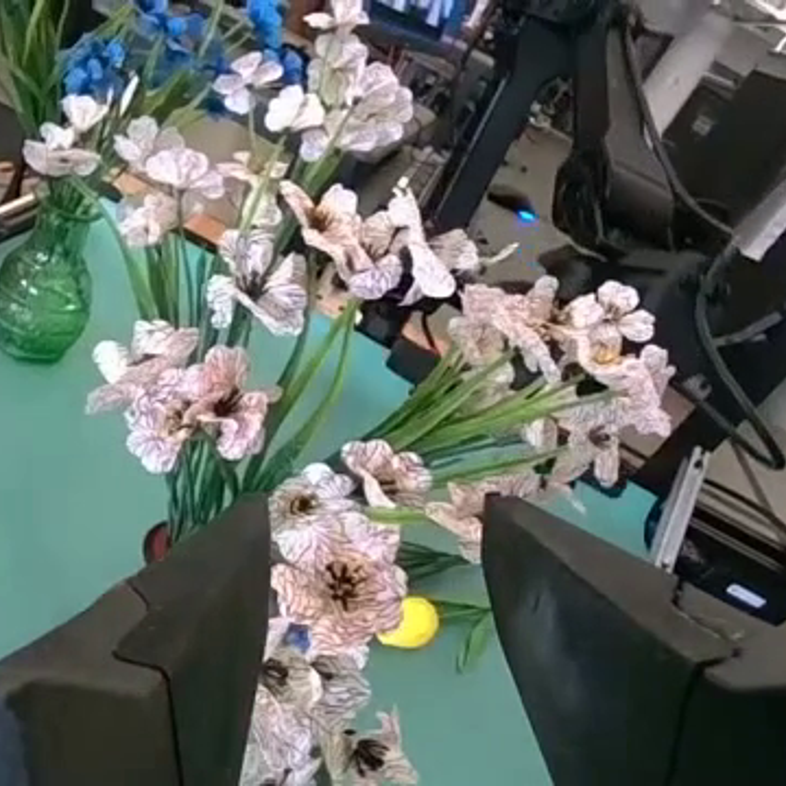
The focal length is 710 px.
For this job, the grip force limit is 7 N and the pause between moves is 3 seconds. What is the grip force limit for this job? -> The grip force limit is 7 N.
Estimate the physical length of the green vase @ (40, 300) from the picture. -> ~4.7 inches
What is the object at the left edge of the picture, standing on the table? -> A green glass vase
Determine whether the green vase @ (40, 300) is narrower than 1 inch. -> no
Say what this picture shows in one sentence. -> A gripper with two dark fingers is held over a teal table with many pale, artificial-looking flowers on it.
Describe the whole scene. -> Pale pink and white flowers with green stems spread across the middle of the view, above a teal tabletop. A green glass vase and some blue flowers are on the left, and a round yellow object lies between the two dark gripper fingers. Black equipment and cables fill the background on the right.
